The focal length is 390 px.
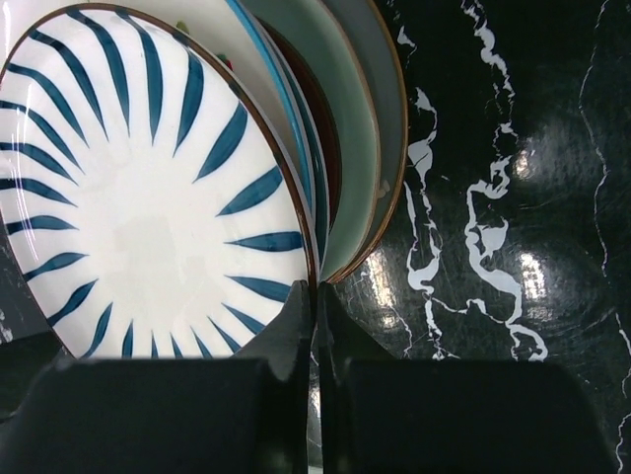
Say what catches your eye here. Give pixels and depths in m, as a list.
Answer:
- pale green plate [347, 119]: 0.179 m

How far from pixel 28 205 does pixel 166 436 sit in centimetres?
24.6

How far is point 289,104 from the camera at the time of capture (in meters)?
0.133

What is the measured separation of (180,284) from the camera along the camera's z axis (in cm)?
19.6

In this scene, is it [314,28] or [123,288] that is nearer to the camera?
[314,28]

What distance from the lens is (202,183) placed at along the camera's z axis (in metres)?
0.170

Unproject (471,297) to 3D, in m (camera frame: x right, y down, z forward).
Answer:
(0.094, 0.035, 0.236)

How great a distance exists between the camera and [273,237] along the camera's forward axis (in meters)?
0.158

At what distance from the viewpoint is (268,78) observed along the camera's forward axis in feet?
0.456

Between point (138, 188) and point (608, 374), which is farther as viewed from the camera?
point (608, 374)

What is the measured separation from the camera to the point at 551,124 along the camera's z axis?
0.621ft

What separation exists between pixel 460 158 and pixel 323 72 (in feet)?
0.293

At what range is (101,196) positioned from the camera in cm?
20.2

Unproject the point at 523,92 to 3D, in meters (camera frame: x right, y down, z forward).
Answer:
(0.101, -0.074, 0.189)

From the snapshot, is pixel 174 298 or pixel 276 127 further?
pixel 174 298

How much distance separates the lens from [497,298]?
0.230 meters

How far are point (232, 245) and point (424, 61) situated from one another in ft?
0.453

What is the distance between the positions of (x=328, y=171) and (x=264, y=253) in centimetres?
5.0
